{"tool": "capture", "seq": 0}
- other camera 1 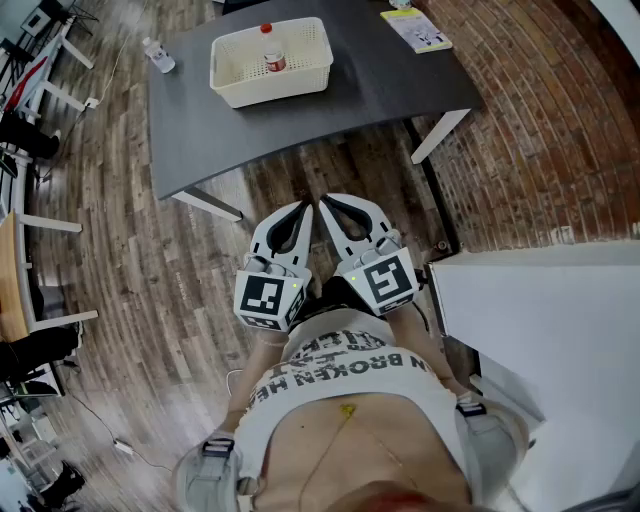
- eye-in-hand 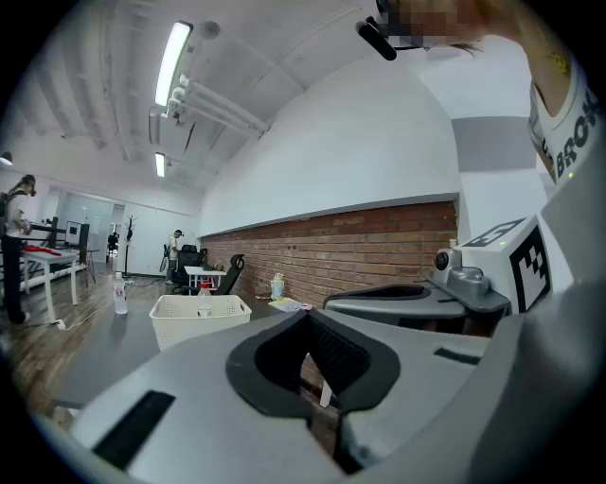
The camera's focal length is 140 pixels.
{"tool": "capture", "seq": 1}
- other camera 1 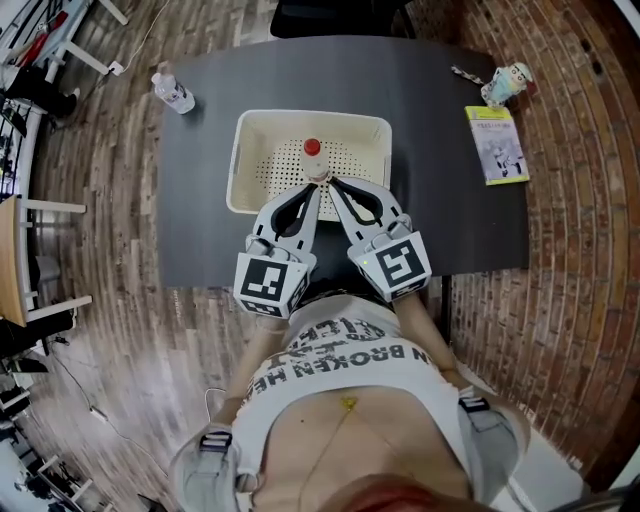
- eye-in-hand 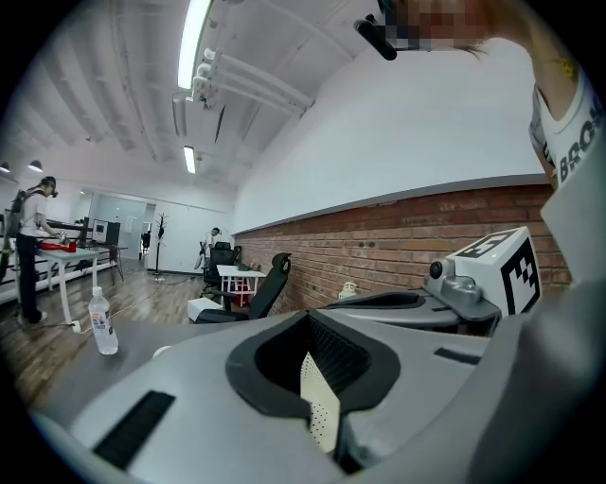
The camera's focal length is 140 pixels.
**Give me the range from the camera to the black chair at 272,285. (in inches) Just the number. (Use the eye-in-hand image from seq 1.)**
45

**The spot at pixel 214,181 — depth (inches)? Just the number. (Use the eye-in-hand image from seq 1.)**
160

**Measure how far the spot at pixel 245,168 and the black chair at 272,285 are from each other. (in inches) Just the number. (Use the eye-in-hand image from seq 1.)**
138

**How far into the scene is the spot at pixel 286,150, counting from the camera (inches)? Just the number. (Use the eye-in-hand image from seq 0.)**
51

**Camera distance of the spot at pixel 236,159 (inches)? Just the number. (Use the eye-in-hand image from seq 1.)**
120

